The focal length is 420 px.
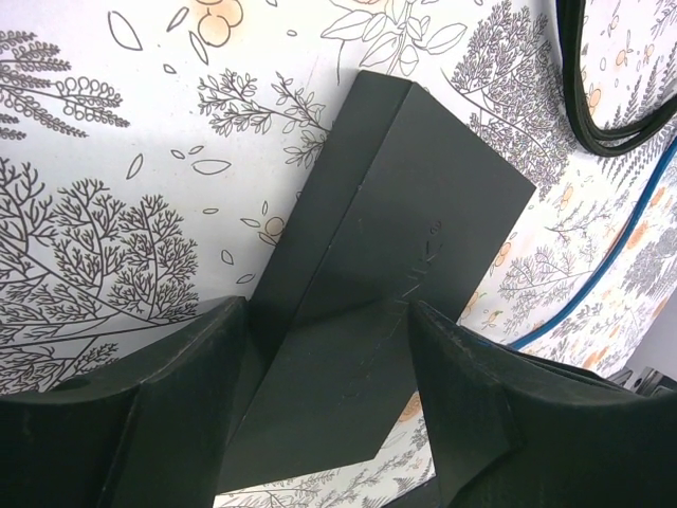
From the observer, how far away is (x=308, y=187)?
141 millimetres

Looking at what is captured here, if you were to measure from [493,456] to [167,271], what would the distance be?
102 mm

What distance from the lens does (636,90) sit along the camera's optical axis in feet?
0.83

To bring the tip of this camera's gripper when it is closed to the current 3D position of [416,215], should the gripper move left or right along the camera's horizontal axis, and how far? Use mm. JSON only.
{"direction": "right", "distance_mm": 31}

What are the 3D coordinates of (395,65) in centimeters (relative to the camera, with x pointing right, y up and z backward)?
(2.2, 6.6, -14.2)

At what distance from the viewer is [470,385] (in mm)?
84

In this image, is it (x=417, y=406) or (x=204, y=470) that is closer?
(x=204, y=470)

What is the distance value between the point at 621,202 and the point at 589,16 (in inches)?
7.44

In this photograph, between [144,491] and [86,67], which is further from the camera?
[86,67]

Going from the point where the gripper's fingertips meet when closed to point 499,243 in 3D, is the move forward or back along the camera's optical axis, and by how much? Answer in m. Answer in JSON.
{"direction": "forward", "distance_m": 0.038}

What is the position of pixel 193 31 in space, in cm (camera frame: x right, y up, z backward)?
(-3.4, 5.7, -10.3)

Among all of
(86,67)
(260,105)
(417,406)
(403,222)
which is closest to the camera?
(86,67)

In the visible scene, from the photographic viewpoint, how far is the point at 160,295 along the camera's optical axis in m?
0.13

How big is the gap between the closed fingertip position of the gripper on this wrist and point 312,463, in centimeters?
8.1

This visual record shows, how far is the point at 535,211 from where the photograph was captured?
0.25 m

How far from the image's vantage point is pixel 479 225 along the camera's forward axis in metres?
0.17

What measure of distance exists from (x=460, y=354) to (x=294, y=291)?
6.0cm

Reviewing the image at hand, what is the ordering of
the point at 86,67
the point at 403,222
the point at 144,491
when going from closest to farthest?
1. the point at 144,491
2. the point at 86,67
3. the point at 403,222

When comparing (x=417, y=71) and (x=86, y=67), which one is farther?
(x=417, y=71)

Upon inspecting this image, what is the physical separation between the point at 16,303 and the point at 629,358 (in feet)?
2.89

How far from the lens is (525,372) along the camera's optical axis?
0.08 meters

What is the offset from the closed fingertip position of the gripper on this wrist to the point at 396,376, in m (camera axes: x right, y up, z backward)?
(0.031, -0.036, -0.039)

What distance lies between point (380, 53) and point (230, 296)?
9.7 cm

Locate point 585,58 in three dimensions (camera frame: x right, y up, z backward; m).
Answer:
(0.129, 0.100, -0.207)

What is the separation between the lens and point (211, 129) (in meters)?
0.12

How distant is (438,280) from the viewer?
17.2cm

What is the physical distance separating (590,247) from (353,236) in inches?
11.26
